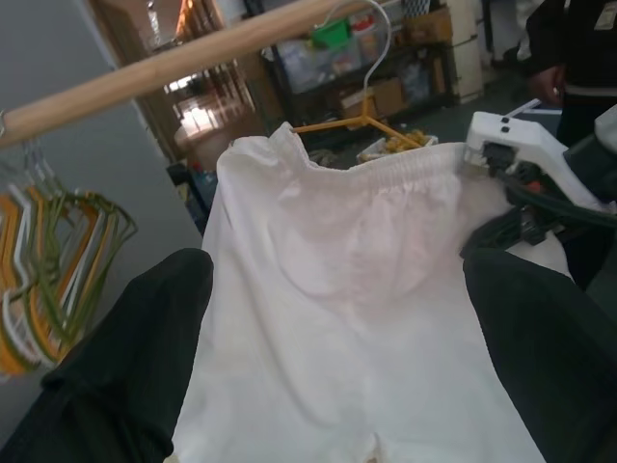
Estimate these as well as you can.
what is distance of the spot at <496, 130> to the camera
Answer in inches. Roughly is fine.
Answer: Maybe 10 in.
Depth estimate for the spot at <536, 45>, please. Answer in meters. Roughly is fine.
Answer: 0.86 m or so.
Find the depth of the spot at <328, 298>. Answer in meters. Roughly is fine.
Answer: Around 0.34 m.
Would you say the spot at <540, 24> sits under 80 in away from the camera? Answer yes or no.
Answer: yes
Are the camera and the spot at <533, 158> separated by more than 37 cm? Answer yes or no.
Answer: no
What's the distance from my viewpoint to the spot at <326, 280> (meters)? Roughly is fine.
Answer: The spot at <326, 280> sits about 0.34 m away.
